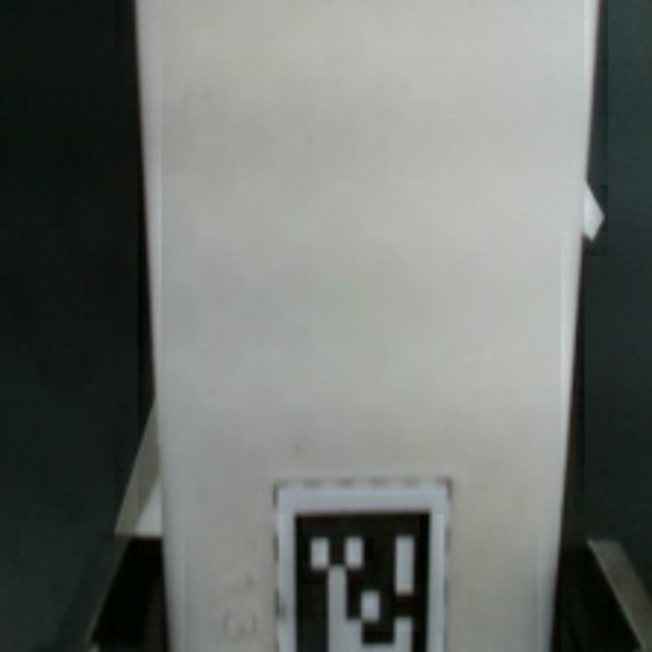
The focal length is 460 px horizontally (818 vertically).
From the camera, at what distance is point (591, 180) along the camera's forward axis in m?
0.246

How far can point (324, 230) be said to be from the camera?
65mm

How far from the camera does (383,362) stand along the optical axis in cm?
6.7

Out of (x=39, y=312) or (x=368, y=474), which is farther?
(x=39, y=312)

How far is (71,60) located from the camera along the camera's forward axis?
0.206 meters

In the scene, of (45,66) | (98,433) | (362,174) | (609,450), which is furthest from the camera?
(609,450)

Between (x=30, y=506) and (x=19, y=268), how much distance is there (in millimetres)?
70

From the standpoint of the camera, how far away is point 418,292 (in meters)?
0.066

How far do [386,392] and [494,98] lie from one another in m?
0.027

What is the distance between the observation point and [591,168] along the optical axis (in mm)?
245

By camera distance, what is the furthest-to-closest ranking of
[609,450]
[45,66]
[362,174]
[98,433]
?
[609,450] → [98,433] → [45,66] → [362,174]

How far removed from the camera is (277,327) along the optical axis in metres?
0.067

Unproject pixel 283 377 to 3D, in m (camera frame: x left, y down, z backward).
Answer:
(0.006, 0.004, -0.068)

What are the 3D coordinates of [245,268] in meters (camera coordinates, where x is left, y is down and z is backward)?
(0.011, -0.005, -0.066)

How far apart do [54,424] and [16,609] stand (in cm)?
6.5

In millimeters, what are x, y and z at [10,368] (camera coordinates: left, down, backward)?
(151, 11, -225)

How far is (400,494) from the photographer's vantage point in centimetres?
6.9

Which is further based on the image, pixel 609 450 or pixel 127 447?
pixel 609 450

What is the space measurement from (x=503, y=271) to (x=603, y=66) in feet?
0.719

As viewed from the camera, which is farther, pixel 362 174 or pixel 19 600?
pixel 19 600

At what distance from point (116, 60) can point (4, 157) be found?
5.6 centimetres

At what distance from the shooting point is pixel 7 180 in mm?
210
